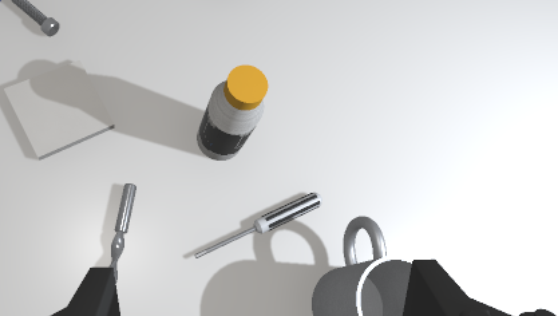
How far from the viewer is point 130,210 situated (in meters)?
0.385

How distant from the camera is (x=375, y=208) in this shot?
0.464 meters

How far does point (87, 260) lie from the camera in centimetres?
37.0

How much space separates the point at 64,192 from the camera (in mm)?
381

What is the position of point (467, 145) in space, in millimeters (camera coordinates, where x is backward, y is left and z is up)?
(-520, -193, 12)

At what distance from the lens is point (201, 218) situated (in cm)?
41.0

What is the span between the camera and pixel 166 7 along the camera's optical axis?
0.466 m

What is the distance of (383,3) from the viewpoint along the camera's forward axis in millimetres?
549

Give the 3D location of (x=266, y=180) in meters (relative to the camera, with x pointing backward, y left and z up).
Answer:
(-0.440, 0.013, -0.022)

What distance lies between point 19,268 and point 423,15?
0.487 m

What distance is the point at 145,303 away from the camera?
373 mm

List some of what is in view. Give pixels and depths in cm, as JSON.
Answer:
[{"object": "tile", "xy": [59, 109], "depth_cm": 39.4}, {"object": "bolt", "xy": [36, 15], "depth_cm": 41.1}, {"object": "bottle", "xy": [232, 113], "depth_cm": 35.0}, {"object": "mug", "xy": [375, 297], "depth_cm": 43.1}, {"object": "screwdriver", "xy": [274, 218], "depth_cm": 41.6}]
